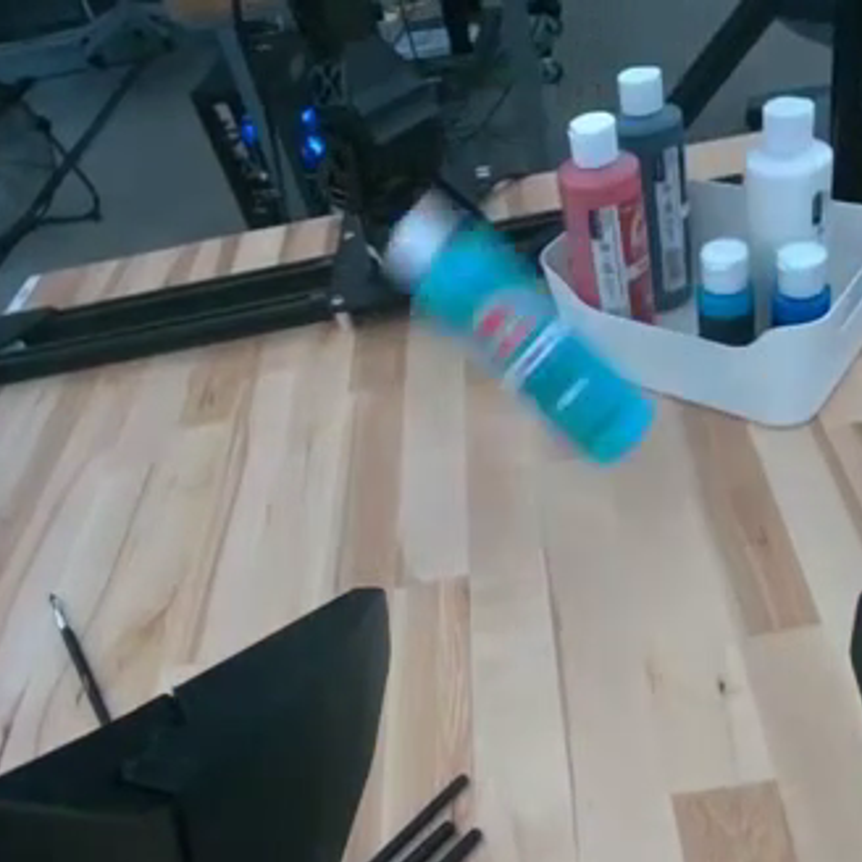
- From the wrist cam's point of view, where is the white bottle at pixel column 784, row 161 relative to the gripper's aim, horizontally and vertically? Reply in plain English.
- The move is 111 millimetres to the right and 62 millimetres up.
- is it lined up with the red bottle at pixel column 592, row 195 within 20 millimetres or not
(Y/N)
- N
- Tool tip moves 200 millimetres along its heading. Still short of the white bottle at pixel column 784, row 161 afterwards? (Y/N)
- Y
- Along the approach direction, how far must the gripper still advance to reach the red bottle at pixel column 592, row 195? Reply in plain English.
- The red bottle at pixel column 592, row 195: 428 millimetres.
